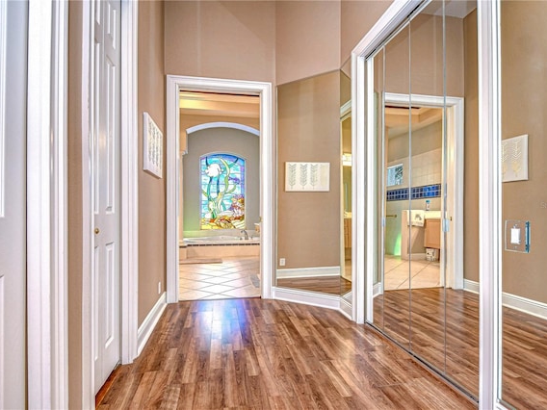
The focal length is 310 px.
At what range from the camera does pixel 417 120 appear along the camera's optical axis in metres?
2.20

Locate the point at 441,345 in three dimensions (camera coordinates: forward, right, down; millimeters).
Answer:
(1937, 1044, 872)

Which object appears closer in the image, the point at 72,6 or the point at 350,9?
the point at 72,6

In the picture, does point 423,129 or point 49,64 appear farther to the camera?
point 423,129

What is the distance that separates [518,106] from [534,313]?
95cm

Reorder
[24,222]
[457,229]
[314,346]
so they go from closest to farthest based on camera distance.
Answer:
[24,222], [457,229], [314,346]

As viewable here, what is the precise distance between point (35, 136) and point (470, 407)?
2.27 metres

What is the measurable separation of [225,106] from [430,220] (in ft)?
18.2

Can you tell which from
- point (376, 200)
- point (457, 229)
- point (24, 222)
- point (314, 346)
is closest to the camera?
point (24, 222)

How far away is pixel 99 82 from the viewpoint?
5.36 feet

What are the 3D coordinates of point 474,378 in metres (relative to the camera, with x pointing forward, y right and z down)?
(1.68, 1.08, 0.93)

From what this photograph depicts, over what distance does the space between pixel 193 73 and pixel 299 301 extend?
9.09 feet

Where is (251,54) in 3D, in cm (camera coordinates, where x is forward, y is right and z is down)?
(354, -25, -174)

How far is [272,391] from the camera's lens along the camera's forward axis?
169 cm

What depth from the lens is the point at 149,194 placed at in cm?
257

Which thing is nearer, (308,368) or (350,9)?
(308,368)

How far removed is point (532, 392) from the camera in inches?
55.0

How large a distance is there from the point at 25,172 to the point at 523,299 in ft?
6.96

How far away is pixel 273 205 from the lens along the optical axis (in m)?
3.52

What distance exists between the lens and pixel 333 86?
322 cm

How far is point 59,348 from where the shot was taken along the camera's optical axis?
1097 mm

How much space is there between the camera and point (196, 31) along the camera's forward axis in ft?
11.2

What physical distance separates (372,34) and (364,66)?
32cm
